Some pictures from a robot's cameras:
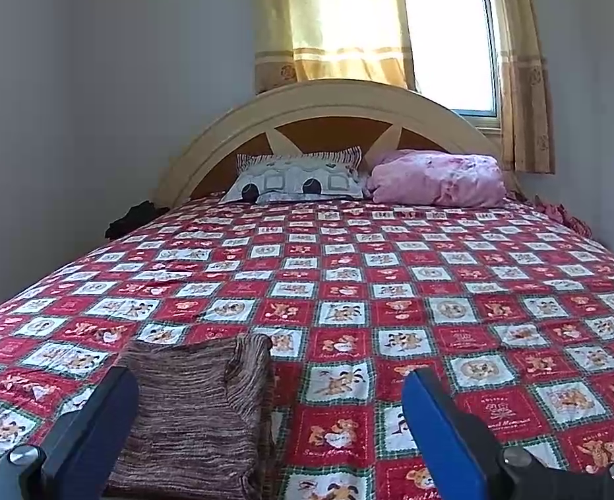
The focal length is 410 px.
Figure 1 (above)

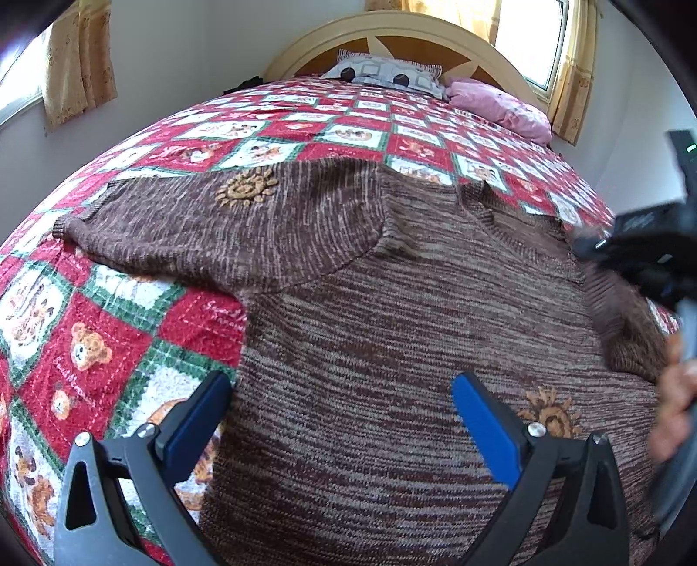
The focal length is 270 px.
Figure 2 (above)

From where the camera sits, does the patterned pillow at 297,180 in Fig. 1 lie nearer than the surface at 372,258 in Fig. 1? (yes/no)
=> No
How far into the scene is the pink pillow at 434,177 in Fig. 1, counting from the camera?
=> Somewhere near 1.54 m.
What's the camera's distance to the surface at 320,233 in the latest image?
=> Roughly 0.17 m from the viewpoint.
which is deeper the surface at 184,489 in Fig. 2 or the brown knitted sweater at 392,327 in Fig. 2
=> Looks like the brown knitted sweater at 392,327 in Fig. 2.
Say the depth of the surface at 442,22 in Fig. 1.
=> It's 1.81 m away.
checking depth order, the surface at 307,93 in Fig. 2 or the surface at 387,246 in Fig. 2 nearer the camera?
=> Going with the surface at 387,246 in Fig. 2.
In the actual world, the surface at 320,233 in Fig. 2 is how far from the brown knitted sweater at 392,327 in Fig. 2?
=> About 0.08 m, straight-line.
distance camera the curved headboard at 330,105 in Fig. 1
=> I'd estimate 1.86 m.
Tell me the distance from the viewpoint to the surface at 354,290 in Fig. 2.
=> Approximately 0.14 m.
